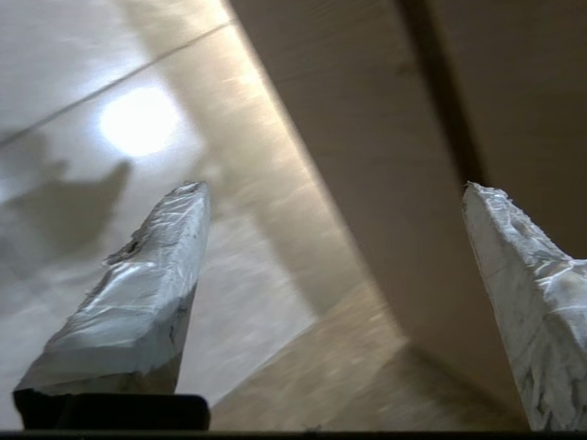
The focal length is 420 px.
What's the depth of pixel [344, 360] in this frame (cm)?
74.0cm
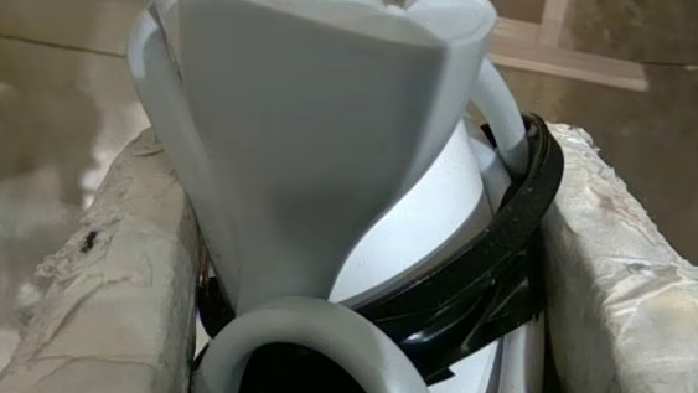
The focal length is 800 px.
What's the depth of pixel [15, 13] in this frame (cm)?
83.1cm
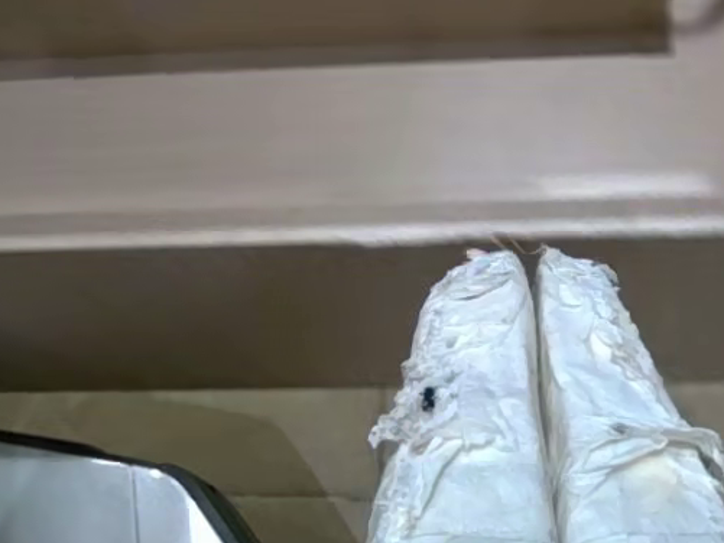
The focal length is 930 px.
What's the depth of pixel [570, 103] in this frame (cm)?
54.8cm
